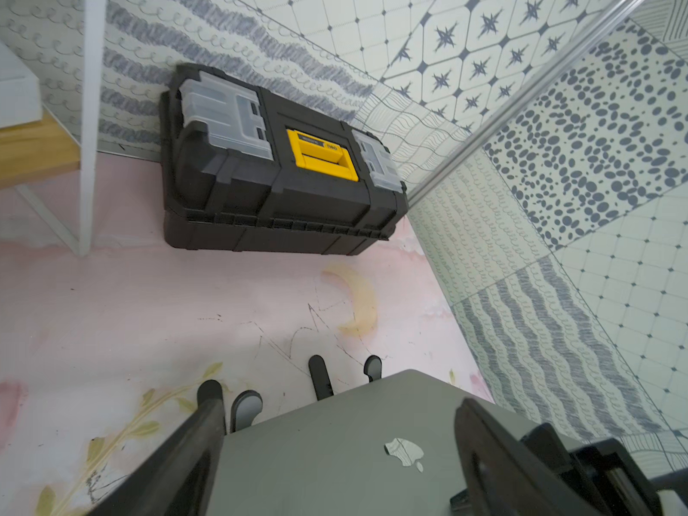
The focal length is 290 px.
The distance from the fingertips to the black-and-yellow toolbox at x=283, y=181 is 33.1 centimetres.
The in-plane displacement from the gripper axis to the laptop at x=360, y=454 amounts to 1.7 centimetres right and 15.9 centimetres down.
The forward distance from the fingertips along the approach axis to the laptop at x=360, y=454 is 8.0 centimetres.
